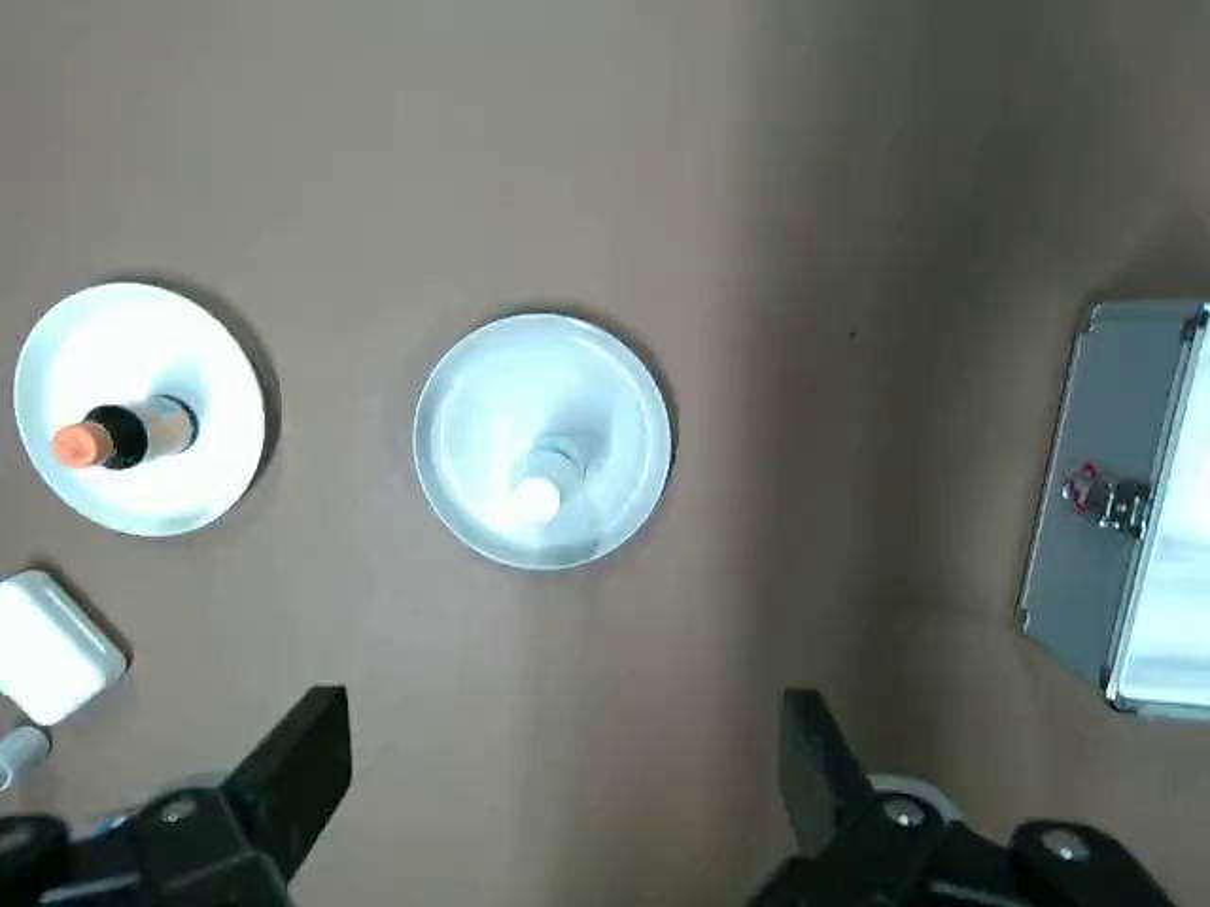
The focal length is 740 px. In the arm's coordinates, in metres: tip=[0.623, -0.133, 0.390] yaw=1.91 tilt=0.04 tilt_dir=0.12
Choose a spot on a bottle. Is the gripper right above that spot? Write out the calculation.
Bottle: at (123, 435)
Where the gripper would land: (610, 448)
Offset right in the image ≈ -0.315 m
Offset up in the image ≈ 0.019 m
Image right, in the arm's axes = (cos(yaw), sin(yaw)) = (cos(1.91), sin(1.91)) = (-0.333, 0.943)
Image up, in the arm's axes = (-sin(yaw), cos(yaw)) = (-0.943, -0.333)
Move = offset right · image right + offset up · image up = -0.315 · (-0.333, 0.943) + 0.019 · (-0.943, -0.333) = (0.087, -0.303) m
New position = tip + move = (0.623, -0.133) + (0.087, -0.303) = (0.710, -0.436) m
Distance to move = √(0.087² + (-0.303)²) = 0.315 m
Lined up (within 0.02 m)? 0.315 ≥ 0.02, so no
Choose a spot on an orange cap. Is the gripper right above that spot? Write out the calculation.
Orange cap: at (82, 444)
Where the gripper would land: (610, 448)
Offset right in the image ≈ -0.324 m
Offset up in the image ≈ 0.016 m
Image right, in the arm's axes = (cos(yaw), sin(yaw)) = (cos(1.91), sin(1.91)) = (-0.333, 0.943)
Image up, in the arm's axes = (-sin(yaw), cos(yaw)) = (-0.943, -0.333)
Move = offset right · image right + offset up · image up = -0.324 · (-0.333, 0.943) + 0.016 · (-0.943, -0.333) = (0.093, -0.311) m
New position = tip + move = (0.623, -0.133) + (0.093, -0.311) = (0.716, -0.444) m
Distance to move = √(0.093² + (-0.311)²) = 0.325 m
Lined up (within 0.02 m)? 0.325 ≥ 0.02, so no
